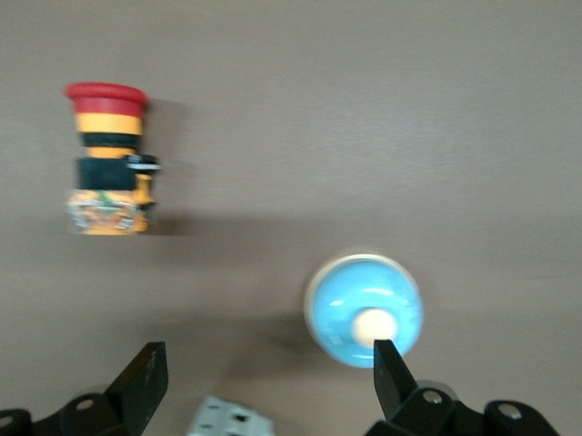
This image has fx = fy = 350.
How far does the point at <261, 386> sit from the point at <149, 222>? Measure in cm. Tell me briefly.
Close to 12.0 centimeters.
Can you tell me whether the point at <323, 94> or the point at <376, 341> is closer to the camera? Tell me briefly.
The point at <376, 341>, by the look of it.
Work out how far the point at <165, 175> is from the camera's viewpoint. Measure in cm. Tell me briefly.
Depth: 20.5 centimeters.
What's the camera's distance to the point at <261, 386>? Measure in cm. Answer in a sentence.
Its depth is about 21.6 centimeters.
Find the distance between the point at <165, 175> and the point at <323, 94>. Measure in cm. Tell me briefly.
10.3 centimeters or so.
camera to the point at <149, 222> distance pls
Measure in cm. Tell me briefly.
Roughly 20.5 centimeters from the viewpoint.
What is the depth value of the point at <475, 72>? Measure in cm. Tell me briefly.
Roughly 20.1 centimeters from the viewpoint.
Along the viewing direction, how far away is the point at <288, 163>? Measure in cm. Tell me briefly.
20.5 centimeters, roughly.
